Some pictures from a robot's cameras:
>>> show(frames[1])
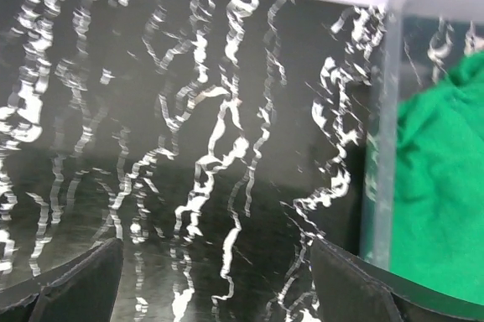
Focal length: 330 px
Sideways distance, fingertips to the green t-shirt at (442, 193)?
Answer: 19.2 centimetres right.
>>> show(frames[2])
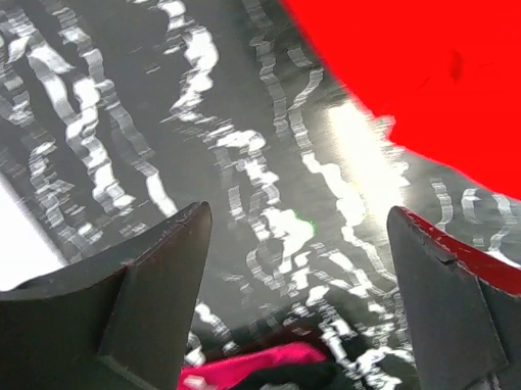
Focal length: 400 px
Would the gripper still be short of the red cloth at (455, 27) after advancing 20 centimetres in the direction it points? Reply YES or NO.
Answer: NO.
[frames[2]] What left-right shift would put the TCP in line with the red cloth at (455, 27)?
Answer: 8.6 centimetres right.
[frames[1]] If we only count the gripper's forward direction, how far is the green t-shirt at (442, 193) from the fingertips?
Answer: Around 10.3 centimetres.
